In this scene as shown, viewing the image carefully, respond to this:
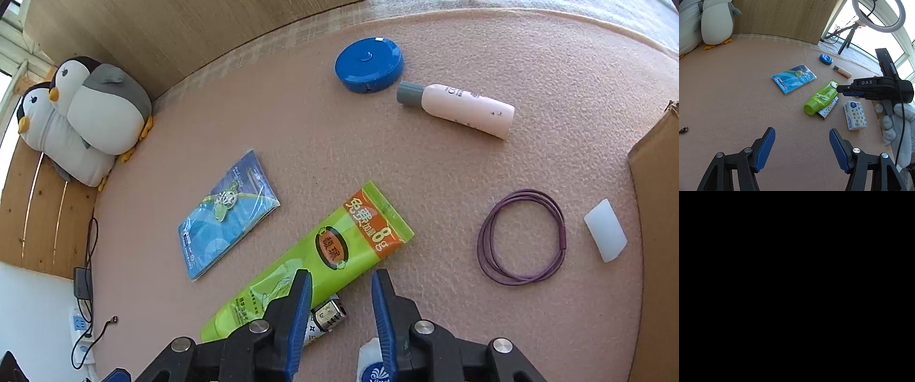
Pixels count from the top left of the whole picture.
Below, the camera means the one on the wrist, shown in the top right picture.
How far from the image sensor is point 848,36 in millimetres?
400

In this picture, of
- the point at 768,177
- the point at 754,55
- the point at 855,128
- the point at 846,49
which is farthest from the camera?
the point at 846,49

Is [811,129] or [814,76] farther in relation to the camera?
[814,76]

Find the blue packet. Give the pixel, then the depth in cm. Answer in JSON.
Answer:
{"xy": [793, 78], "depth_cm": 25.7}

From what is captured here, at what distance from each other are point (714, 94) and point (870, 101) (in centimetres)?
49.1

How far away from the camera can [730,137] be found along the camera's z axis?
0.149m

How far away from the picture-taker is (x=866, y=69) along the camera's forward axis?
473 millimetres

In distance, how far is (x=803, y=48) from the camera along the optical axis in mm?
364

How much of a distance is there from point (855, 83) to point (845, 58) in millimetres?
334

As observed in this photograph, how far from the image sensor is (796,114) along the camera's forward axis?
21.4 cm

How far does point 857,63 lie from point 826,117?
1.324 ft

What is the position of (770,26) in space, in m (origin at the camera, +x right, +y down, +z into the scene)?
(-0.105, -0.271, 0.331)

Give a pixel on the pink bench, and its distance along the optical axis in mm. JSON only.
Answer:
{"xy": [734, 96], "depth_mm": 192}

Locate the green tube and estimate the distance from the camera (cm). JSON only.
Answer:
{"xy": [821, 98], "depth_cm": 23.1}

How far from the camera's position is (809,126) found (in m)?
0.208

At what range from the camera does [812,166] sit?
0.532 feet

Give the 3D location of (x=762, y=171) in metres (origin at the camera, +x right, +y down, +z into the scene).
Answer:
(-0.060, 0.127, 0.135)

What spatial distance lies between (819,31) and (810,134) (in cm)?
39.6

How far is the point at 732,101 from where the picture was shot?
18.5 centimetres

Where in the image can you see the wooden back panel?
(784, 11)

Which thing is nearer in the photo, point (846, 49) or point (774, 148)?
point (774, 148)
